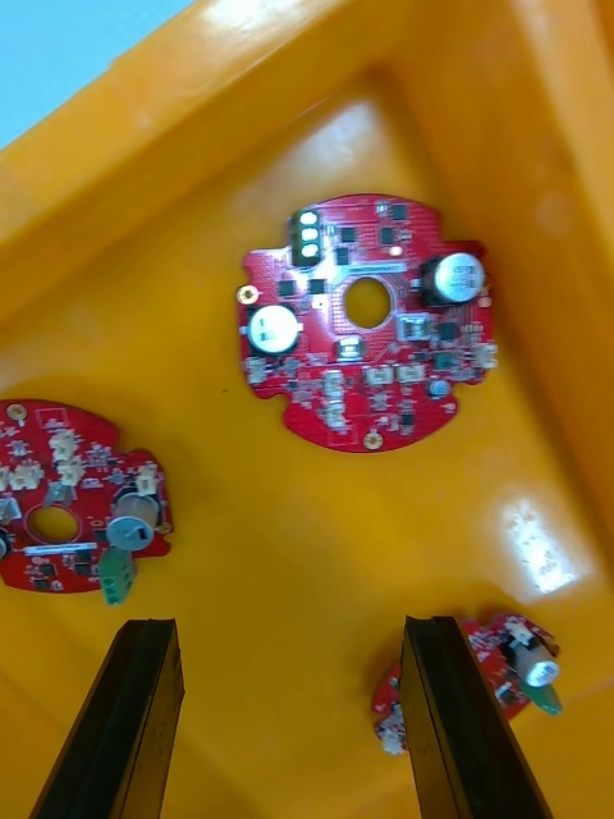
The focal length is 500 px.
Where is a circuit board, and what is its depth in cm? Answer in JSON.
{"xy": [294, 325], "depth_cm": 16.1}
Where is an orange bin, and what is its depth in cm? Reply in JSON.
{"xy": [122, 243], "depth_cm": 17.4}
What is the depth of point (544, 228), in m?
0.14
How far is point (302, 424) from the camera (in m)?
0.18
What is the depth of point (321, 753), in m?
0.25
